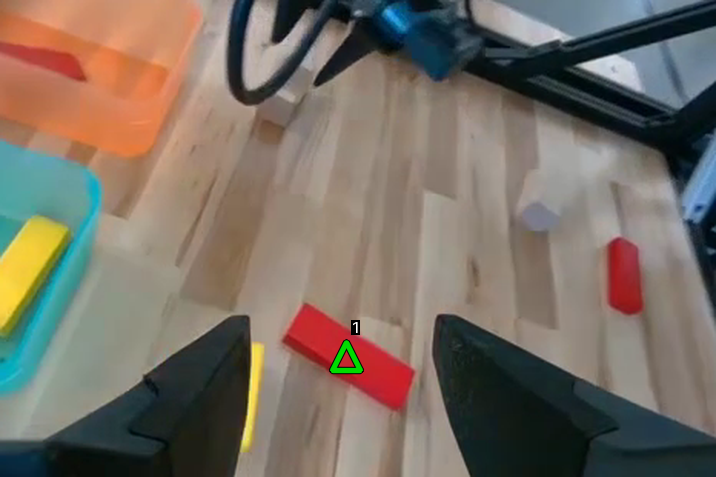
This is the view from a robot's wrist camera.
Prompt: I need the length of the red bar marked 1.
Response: I'd guess 9.1 centimeters.

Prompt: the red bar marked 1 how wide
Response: It's about 3.1 centimeters across.

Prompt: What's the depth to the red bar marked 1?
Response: Looks like 33.1 centimeters.

